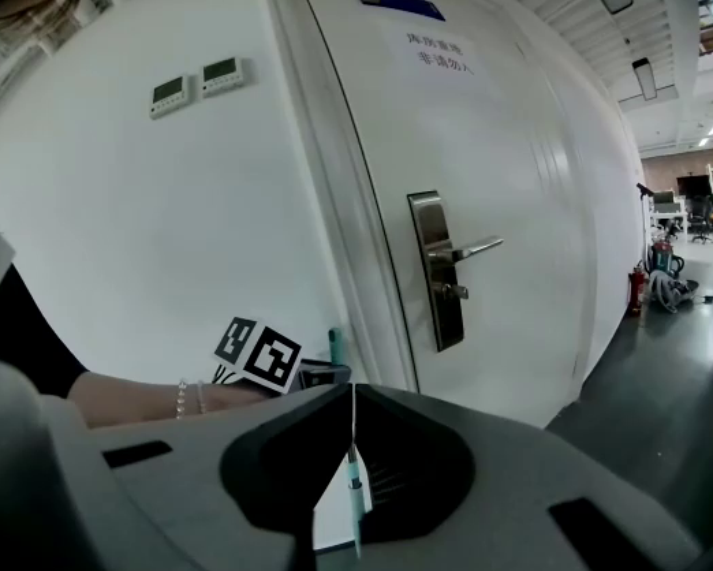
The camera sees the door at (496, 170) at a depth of 408 mm.
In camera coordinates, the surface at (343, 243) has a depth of 326 mm.
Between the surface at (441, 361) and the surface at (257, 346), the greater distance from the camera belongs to the surface at (441, 361).
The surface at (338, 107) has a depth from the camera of 300 mm.
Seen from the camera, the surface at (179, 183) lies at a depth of 262 mm.
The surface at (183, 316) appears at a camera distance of 294 mm.
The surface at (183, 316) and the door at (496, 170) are 733 mm apart.
